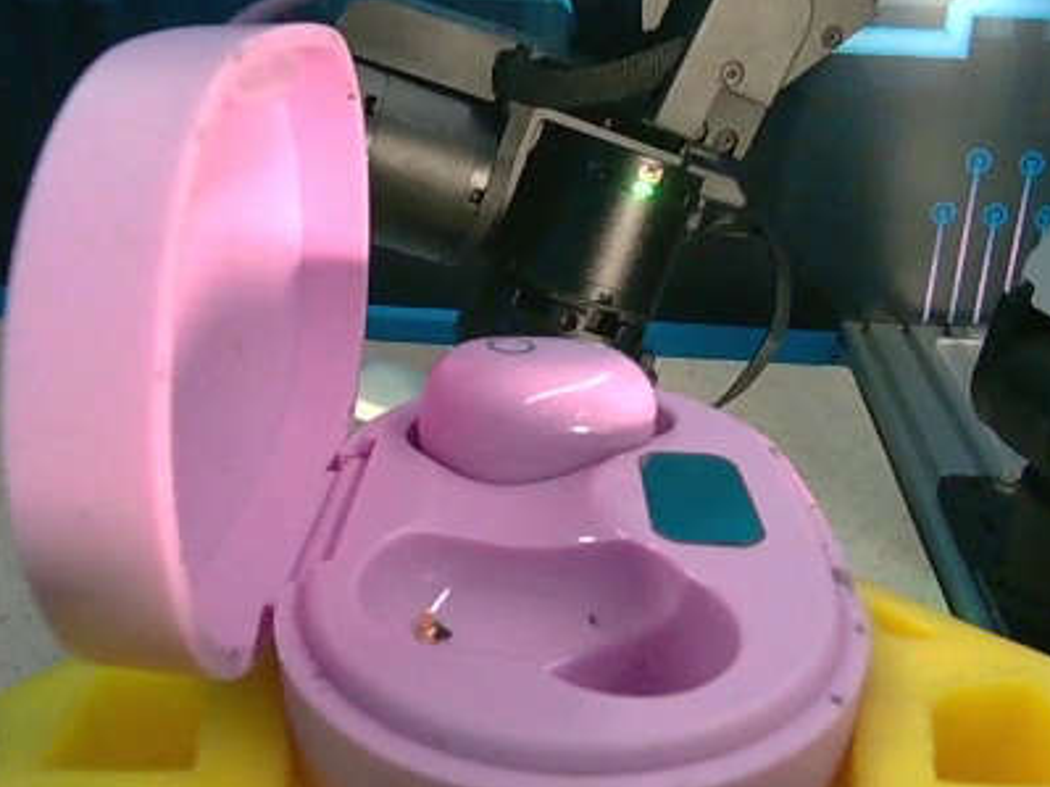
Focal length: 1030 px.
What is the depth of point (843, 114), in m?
0.702
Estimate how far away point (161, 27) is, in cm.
71.8
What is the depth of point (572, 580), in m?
0.071
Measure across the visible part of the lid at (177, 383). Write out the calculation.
Physical span ≈ 3.8 cm
Opposite edges: (146, 667), (217, 26)
Span in pixels = sqrt((217 - 146)^2 + (667 - 26)^2) = 645 px
